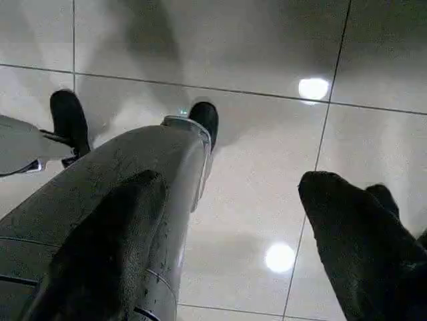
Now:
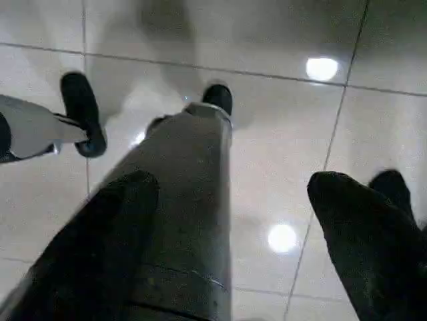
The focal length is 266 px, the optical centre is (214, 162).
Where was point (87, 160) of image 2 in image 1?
hidden
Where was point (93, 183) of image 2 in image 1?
hidden
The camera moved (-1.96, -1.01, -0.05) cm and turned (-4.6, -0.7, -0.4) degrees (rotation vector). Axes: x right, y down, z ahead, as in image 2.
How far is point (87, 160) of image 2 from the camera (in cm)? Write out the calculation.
Same point in image 1: hidden, so can't triangulate
Depth by eye ≈ 60.8 cm
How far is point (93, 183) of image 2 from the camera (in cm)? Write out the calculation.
Same point in image 1: hidden, so can't triangulate
Depth by eye ≈ 62.4 cm
